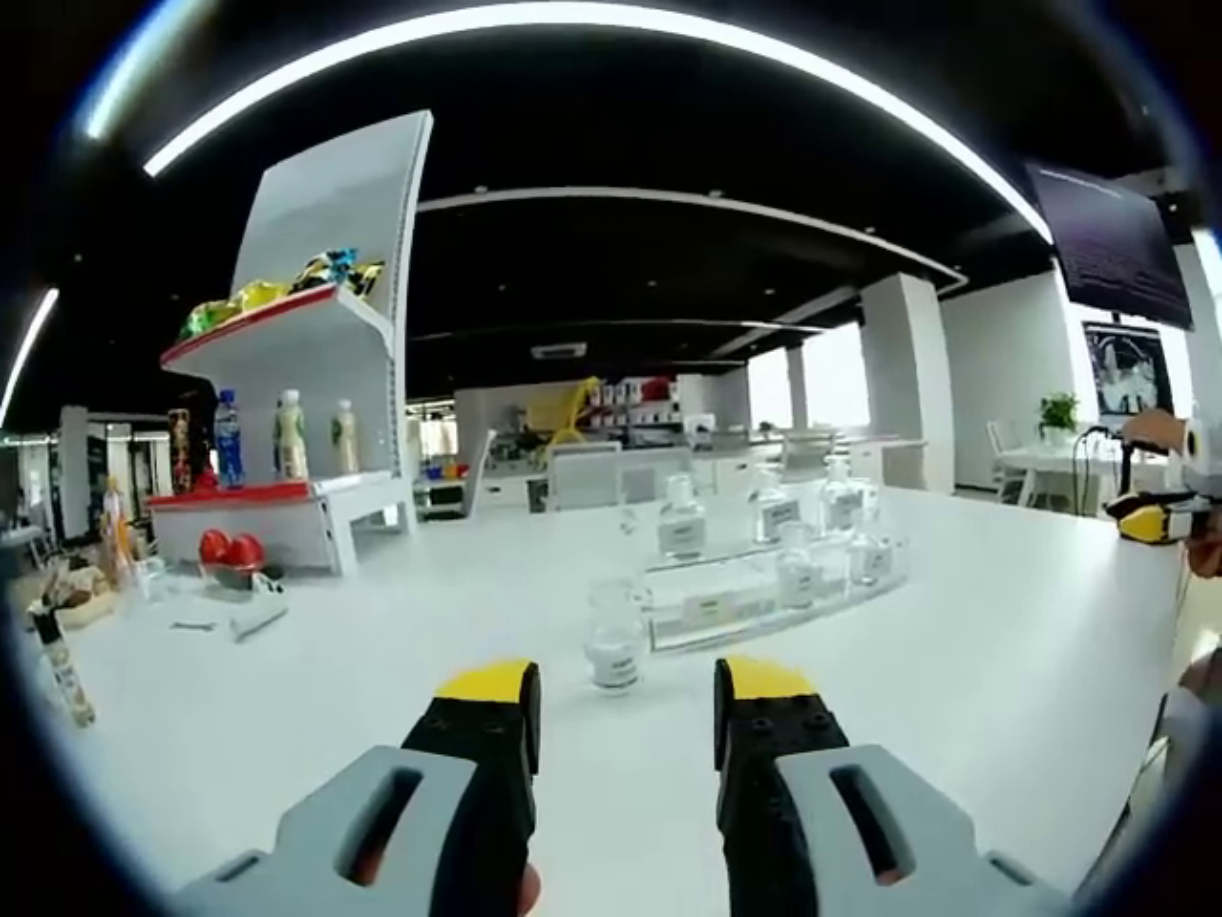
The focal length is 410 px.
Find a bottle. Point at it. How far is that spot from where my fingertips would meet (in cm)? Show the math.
Where the fingertips would meet: pixel (615, 621), depth ≈ 12.4 cm
Bottle: pixel (680, 524), depth ≈ 39.6 cm
Forward = object depth - fingertip depth = 39.6 - 12.4 = 27.2 cm
Right of the fingertips ≈ 5.9 cm
Down from the fingertips ≈ 0.8 cm
Total distance = √(forward² + right² + down²) = √(27.2² + 5.9² + 0.8²) = 27.8 cm
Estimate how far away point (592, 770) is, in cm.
19.8
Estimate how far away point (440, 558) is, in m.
0.697
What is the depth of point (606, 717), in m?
0.254
